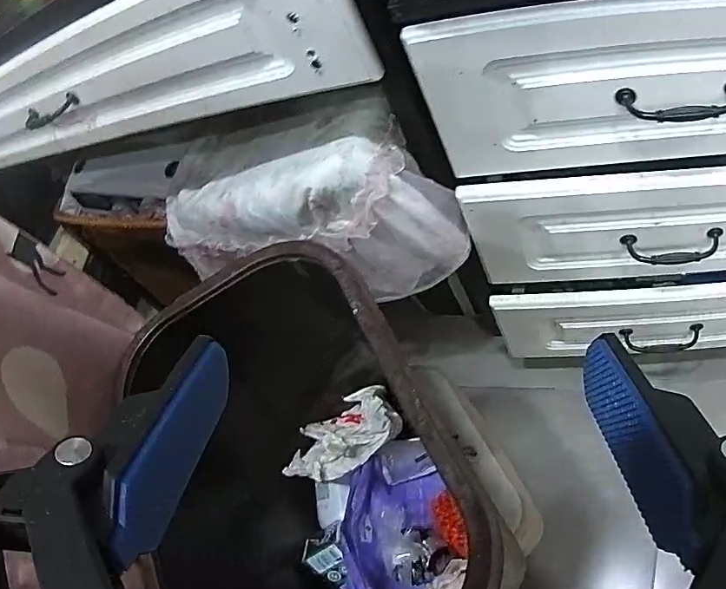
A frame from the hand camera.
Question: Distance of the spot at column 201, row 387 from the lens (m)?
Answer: 0.103 metres

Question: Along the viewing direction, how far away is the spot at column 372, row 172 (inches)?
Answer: 19.3 inches

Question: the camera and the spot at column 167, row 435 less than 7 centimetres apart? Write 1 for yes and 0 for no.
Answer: 0

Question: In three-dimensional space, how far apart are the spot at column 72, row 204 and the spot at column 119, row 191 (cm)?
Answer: 16.4 centimetres

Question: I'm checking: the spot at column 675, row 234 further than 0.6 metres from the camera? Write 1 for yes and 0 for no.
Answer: 0

